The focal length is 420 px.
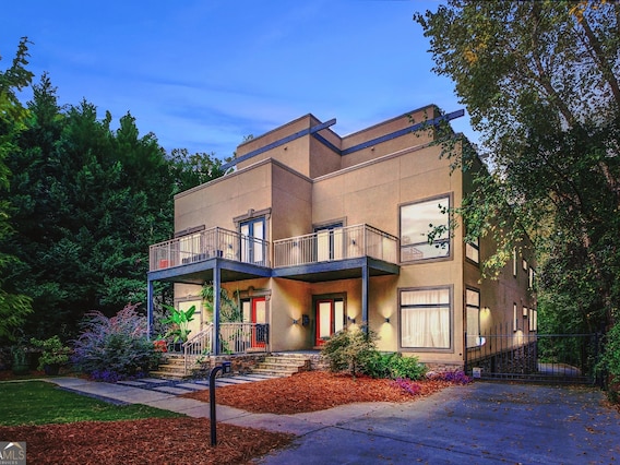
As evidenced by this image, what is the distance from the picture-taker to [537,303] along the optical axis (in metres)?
25.4

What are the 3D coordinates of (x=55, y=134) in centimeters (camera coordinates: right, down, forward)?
(-1155, -443, 1875)

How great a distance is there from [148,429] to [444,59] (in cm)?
946

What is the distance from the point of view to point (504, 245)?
9987 mm

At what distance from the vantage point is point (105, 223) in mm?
18452

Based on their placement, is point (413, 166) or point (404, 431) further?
point (413, 166)

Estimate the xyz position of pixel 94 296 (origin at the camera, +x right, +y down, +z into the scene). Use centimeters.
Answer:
(-932, 276, 1790)

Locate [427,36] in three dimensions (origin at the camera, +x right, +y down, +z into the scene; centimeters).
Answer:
(264, -441, 940)

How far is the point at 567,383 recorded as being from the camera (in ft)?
36.2

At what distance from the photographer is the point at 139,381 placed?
1160cm

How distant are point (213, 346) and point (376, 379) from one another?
5177mm

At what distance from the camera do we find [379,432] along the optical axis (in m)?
6.11

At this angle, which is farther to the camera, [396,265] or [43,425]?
[396,265]

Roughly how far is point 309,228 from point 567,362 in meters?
18.6

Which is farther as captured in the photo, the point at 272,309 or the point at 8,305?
the point at 272,309

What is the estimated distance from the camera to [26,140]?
58.0ft

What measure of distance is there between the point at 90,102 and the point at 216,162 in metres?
11.5

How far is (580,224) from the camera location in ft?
31.6

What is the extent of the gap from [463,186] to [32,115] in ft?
37.7

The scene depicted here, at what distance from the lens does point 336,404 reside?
324 inches

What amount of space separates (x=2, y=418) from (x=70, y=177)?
13.9m

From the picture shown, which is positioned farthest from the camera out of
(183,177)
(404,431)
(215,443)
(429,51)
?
(183,177)

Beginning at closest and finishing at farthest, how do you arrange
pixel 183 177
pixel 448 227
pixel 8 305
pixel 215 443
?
pixel 215 443, pixel 8 305, pixel 448 227, pixel 183 177
